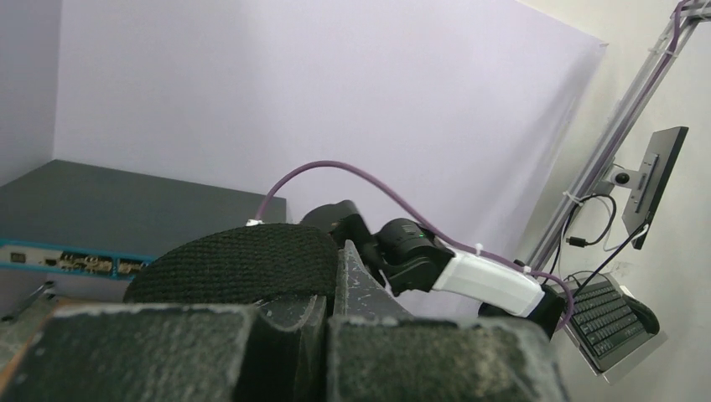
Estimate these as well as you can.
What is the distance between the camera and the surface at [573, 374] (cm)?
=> Somewhere near 121.1 cm.
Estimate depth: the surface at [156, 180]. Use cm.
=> Somewhere near 71.2 cm.
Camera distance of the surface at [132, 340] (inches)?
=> I'd say 1.3 in.
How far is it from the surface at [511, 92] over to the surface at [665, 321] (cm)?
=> I'd say 97.6 cm.
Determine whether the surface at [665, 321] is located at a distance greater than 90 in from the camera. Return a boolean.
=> False
